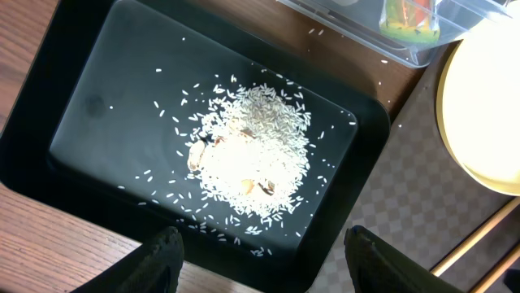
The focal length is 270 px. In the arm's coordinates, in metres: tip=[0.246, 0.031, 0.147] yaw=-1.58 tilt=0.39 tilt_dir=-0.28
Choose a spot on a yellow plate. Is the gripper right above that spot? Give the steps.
Yellow plate: at (479, 84)
Spot straight below the gripper: (242, 170)
Error right in the image ≈ 0.235 m
Error up in the image ≈ 0.086 m
Image right, in the arm's axes = (cos(yaw), sin(yaw)) = (cos(-1.58), sin(-1.58)) = (-0.009, -1.000)
Image up, in the arm's axes = (-sin(yaw), cos(yaw)) = (1.000, -0.009)
Move = error right × image right + error up × image up = 0.235 × (-0.009, -1.000) + 0.086 × (1.000, -0.009) = (0.084, -0.236) m
Goal = tip + move = (0.246, 0.031) + (0.084, -0.236) = (0.330, -0.205) m
Distance to move = √(0.084² + (-0.236)²) = 0.251 m
Lined up (within 0.02 m)? 0.251 ≥ 0.02, so no
